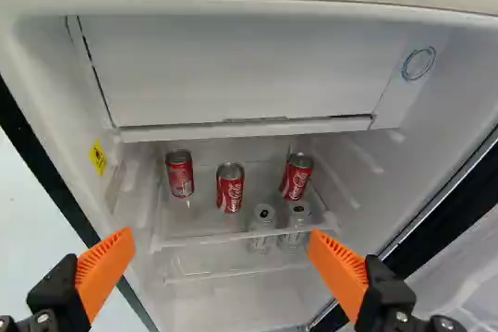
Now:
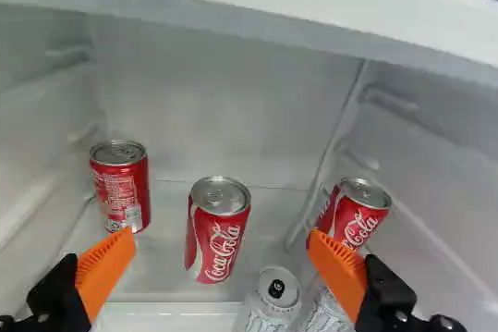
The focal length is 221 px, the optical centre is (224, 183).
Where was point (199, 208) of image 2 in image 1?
[221, 178]
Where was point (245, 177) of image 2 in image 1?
[243, 156]
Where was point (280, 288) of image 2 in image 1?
[266, 213]
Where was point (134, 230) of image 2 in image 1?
[188, 194]
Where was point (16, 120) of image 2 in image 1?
[143, 152]
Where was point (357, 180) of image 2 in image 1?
[298, 154]
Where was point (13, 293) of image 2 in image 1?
[151, 222]
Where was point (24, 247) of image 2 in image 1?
[150, 204]
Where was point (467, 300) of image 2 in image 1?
[347, 204]
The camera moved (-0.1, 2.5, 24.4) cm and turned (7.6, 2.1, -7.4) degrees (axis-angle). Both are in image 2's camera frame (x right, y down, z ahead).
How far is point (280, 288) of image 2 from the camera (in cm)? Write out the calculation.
Match in image 1: (266, 213)
Lens distortion: small
Without the rotation = (266, 213) rotated by (-7.6, -2.1, 7.4) degrees = (253, 248)
Shift in y = 248 - 288 = -40 px
Pixels from centre = 248 - 183 = 65 px
Depth = (focal length * move down - pixels from centre * move ahead) / shift = (221 * 2.5 - 65 * 24.4) / (-40) = (552.5 - 1586) / (-40) = -1033.5 / (-40) = 25.8 cm
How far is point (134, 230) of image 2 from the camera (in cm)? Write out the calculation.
Match in image 1: (188, 194)
Lens distortion: small
Without the rotation = (188, 194) rotated by (-7.6, -2.1, 7.4) degrees = (176, 218)
Shift in x = 176 - 134 = 42 px
Pixels from centre = 176 - 224 = -48 px
Depth = (focal length * move right - pixels from centre * move ahead) / shift = (221 * (-0.1) - (-48) * 24.4) / 42 = (-22.1 - (-1171.2)) / 42 = 1149.1 / 42 = 27.4 cm
